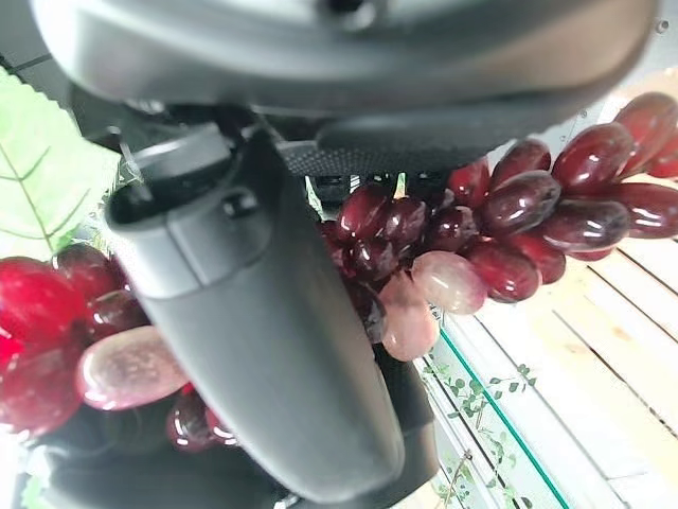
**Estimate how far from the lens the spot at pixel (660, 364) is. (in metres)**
About 0.453 metres.

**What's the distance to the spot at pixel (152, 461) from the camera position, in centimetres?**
10.7 centimetres, roughly.

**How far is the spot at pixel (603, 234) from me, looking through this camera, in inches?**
Close to 3.7 inches.

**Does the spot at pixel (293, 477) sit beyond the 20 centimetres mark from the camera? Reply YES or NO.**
NO

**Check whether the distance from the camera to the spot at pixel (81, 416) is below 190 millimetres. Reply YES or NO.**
YES

